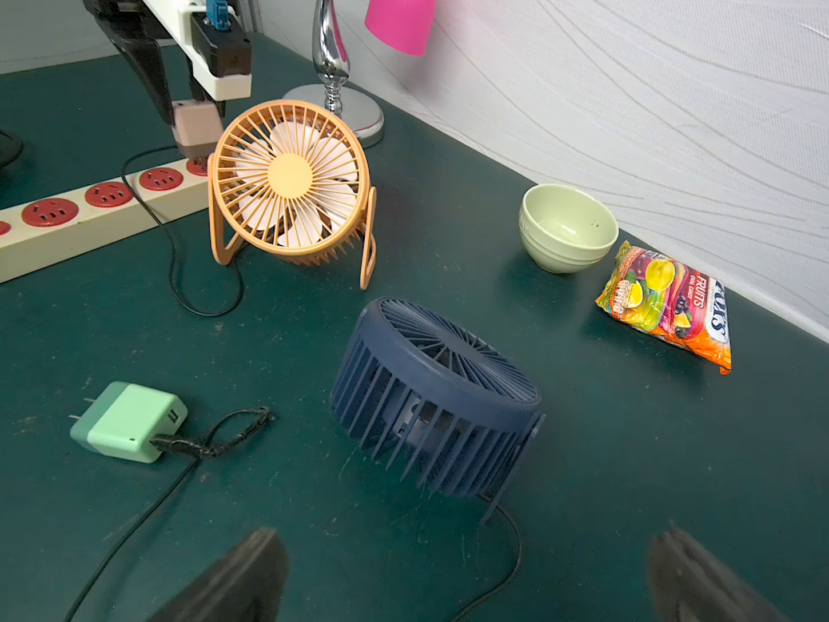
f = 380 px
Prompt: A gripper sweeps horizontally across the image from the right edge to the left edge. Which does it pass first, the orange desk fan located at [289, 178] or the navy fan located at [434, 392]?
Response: the navy fan

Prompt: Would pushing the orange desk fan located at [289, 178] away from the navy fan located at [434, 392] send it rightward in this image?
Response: no

